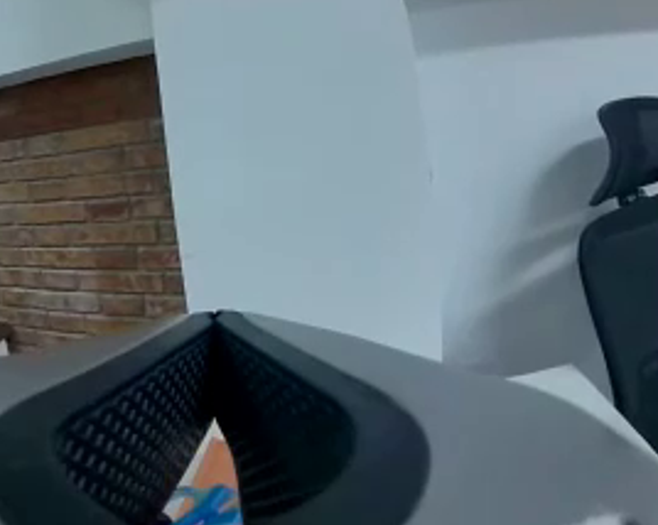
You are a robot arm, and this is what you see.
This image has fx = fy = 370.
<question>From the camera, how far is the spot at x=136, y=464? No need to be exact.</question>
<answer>Somewhere near 8 cm.</answer>
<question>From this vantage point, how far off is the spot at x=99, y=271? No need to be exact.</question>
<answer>I'd say 80 cm.</answer>
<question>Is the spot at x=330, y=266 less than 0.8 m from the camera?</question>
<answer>yes</answer>
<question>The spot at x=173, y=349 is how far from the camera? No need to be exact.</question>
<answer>Depth: 9 cm.</answer>
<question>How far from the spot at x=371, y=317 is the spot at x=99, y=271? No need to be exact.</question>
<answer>Somewhere around 64 cm.</answer>
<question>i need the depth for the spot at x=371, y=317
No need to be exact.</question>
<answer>63 cm, roughly.</answer>
